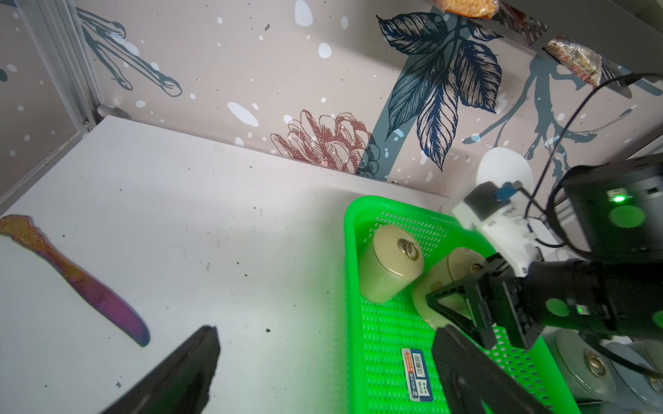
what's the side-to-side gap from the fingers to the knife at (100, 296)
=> 25.2 centimetres to the left
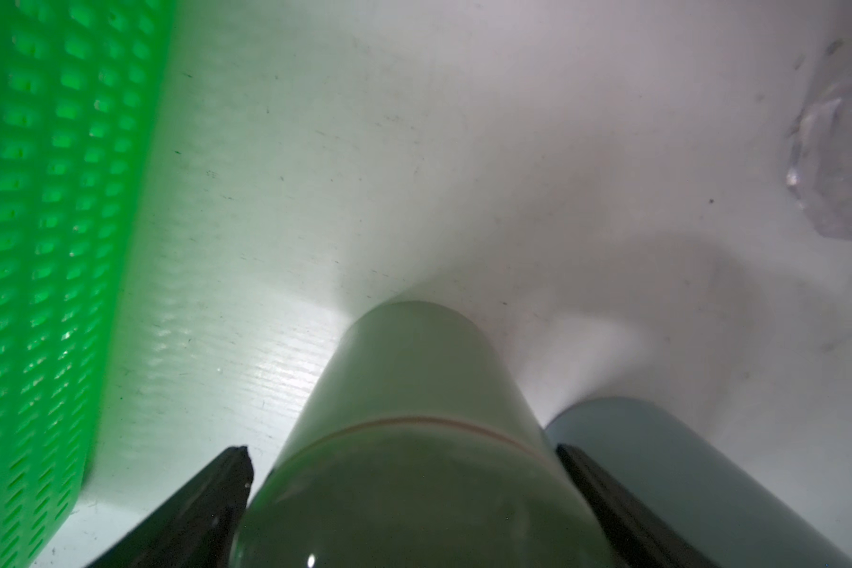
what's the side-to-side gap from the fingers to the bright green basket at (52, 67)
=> 8.9 centimetres to the left
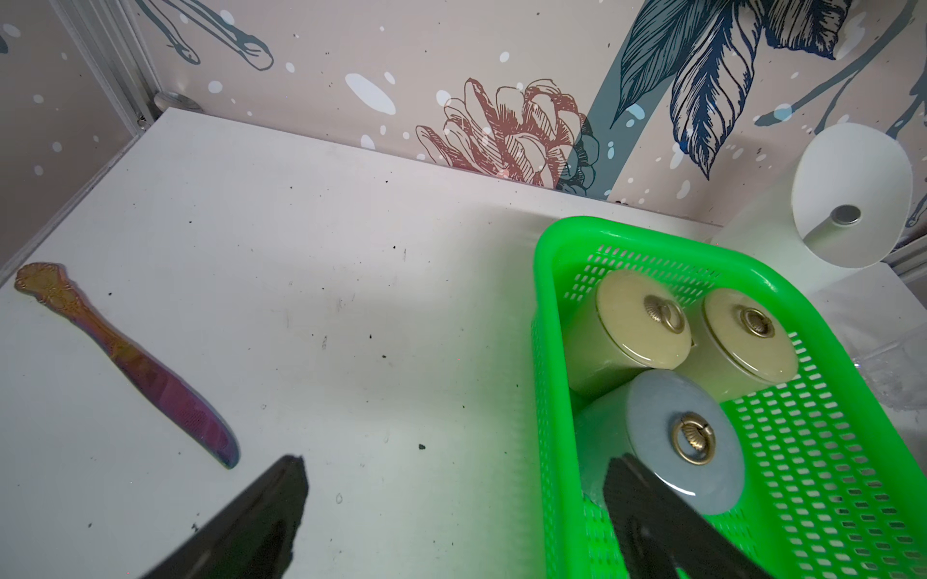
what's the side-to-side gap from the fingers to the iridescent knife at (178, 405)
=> 19.6 centimetres to the left
